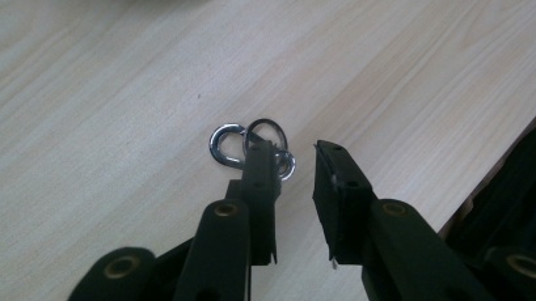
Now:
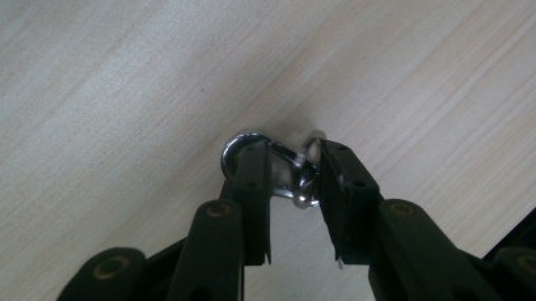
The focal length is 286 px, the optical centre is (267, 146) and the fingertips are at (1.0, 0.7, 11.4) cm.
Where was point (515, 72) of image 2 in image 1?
[434, 79]
